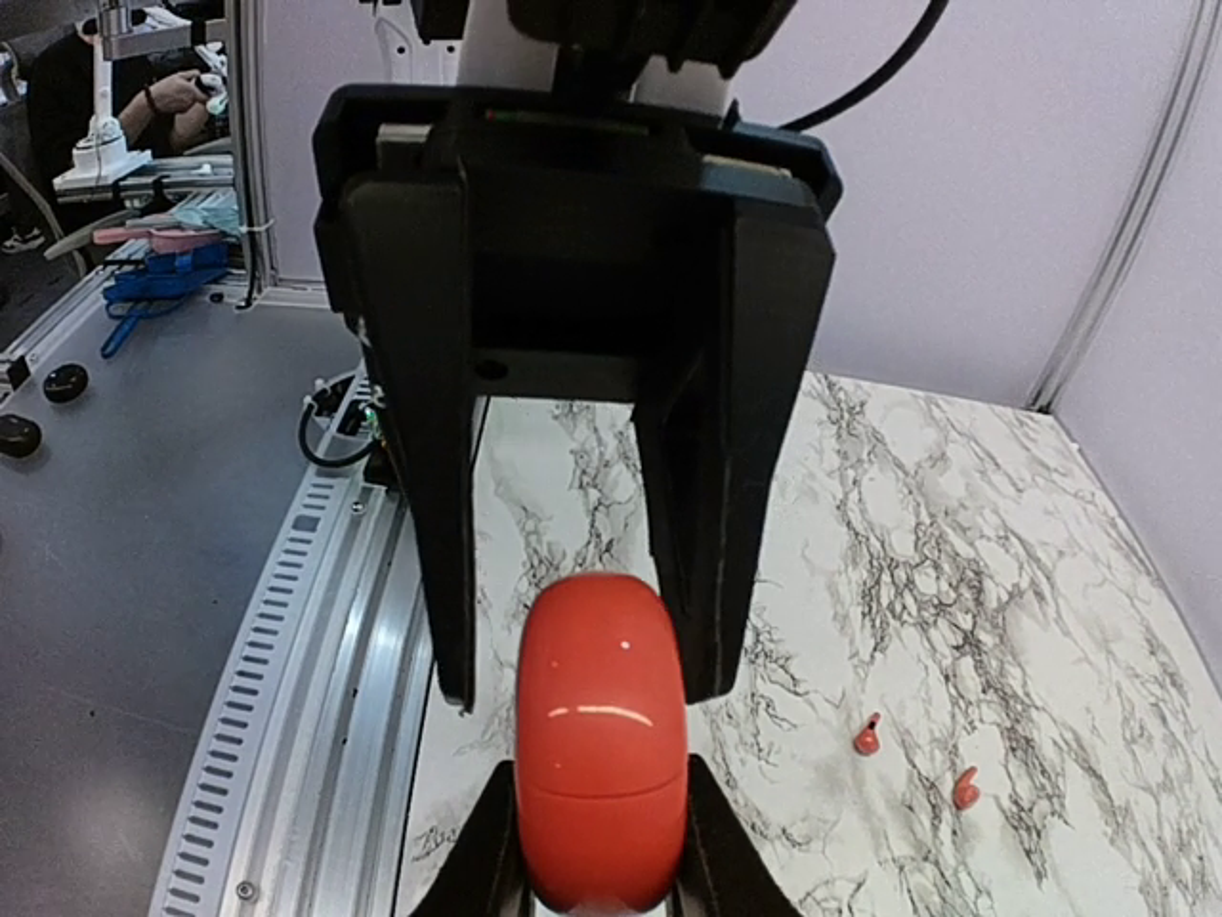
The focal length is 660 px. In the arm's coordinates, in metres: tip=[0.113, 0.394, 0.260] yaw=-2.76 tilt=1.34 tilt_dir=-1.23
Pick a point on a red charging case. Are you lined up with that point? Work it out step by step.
Red charging case: pixel (600, 677)
Where the gripper would land if lowered straight down: (602, 788)
Offset right in the image ≈ -0.005 m
Offset up in the image ≈ 0.000 m
Image right, in the arm's axes = (cos(yaw), sin(yaw)) = (cos(-2.76), sin(-2.76)) = (-0.928, -0.372)
Image up, in the arm's axes = (-sin(yaw), cos(yaw)) = (0.372, -0.928)
Move = offset right × image right + offset up × image up = -0.005 × (-0.928, -0.372) + 0.000 × (0.372, -0.928) = (0.005, 0.002) m
New position = tip + move = (0.113, 0.394) + (0.005, 0.002) = (0.118, 0.396) m
Distance to move = √(0.005² + 0.002²) = 0.005 m
Lined up (within 0.02 m)? 0.005 < 0.02, so yes
